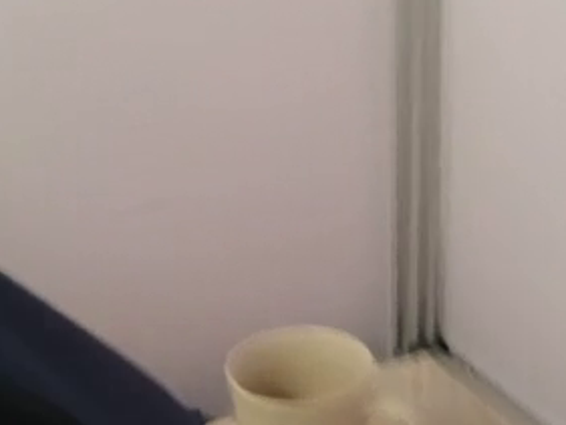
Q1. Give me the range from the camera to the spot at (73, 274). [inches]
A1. 30.7 inches

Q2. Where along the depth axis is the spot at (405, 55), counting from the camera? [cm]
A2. 85.9 centimeters

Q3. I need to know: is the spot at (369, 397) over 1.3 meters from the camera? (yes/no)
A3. no

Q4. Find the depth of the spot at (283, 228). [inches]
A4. 34.1 inches

